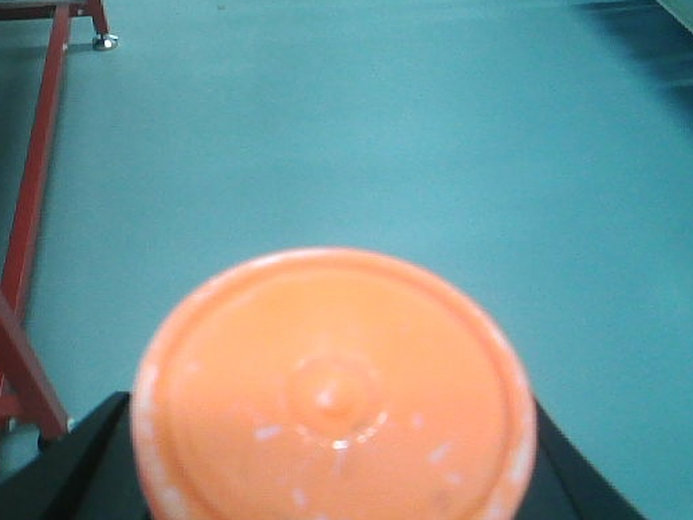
1. Point to an orange cylinder.
x=333, y=414
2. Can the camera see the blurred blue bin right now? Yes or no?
no
